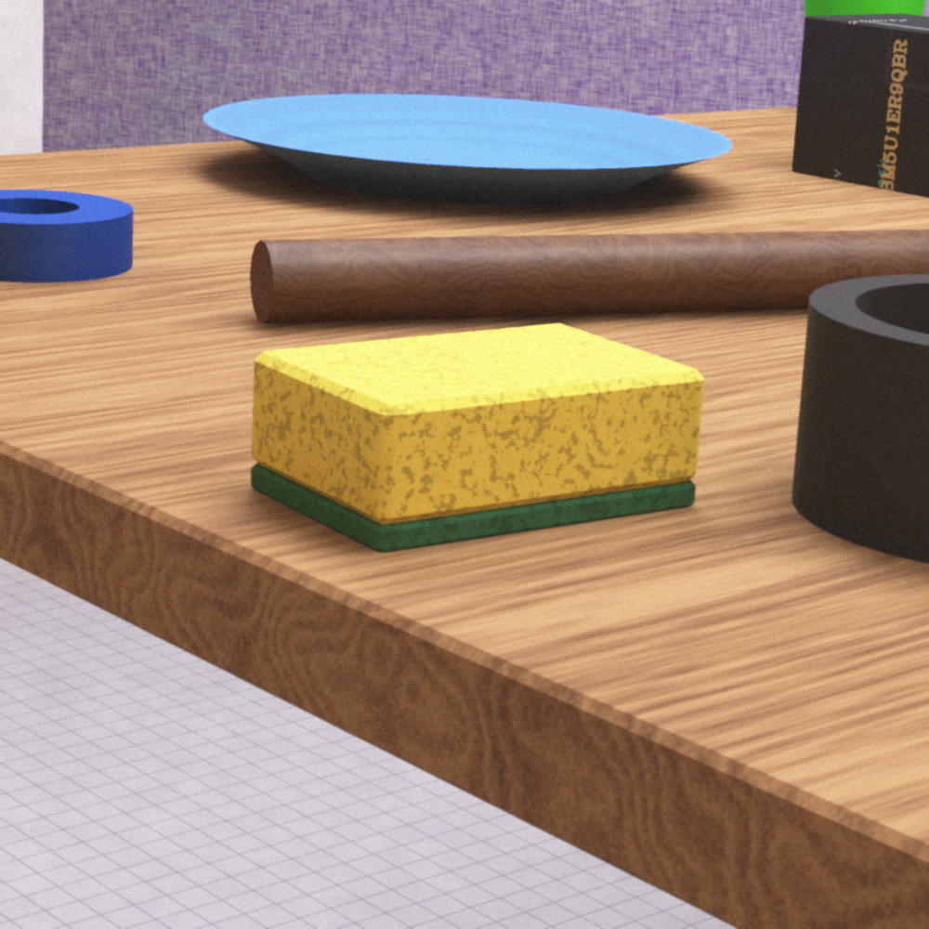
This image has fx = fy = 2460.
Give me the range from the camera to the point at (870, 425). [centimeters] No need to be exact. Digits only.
54
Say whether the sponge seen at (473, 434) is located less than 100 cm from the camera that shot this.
yes
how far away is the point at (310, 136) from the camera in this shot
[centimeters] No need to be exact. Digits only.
108
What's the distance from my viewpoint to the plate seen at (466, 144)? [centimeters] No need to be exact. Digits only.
111
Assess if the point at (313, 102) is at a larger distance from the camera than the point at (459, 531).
yes
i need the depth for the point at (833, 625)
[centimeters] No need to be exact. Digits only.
49
